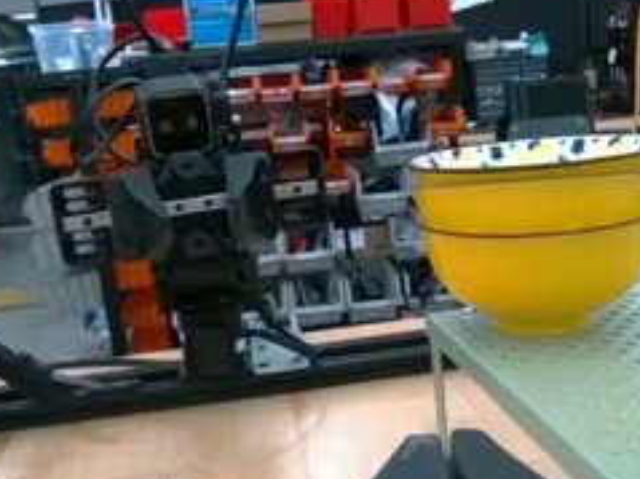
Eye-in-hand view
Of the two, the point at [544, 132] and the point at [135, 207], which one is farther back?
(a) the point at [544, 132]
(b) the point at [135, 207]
a
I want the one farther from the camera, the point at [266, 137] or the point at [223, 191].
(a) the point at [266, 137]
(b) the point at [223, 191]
a
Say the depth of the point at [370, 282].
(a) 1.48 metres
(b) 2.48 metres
b
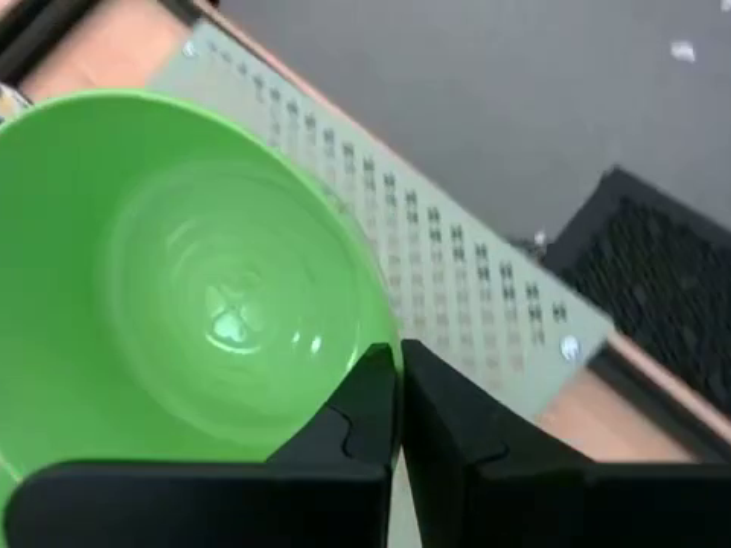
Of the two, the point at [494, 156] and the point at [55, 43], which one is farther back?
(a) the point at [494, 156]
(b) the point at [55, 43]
a
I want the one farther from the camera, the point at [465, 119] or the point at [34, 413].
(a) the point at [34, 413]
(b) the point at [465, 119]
b
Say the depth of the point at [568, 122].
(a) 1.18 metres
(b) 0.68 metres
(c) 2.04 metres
a
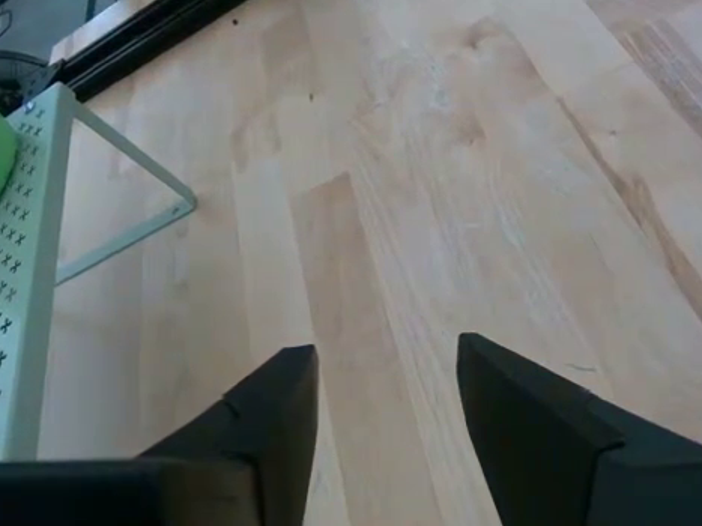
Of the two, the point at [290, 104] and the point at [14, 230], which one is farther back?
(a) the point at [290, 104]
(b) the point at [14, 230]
a
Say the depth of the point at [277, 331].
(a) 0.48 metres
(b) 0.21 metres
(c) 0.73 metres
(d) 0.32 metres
d
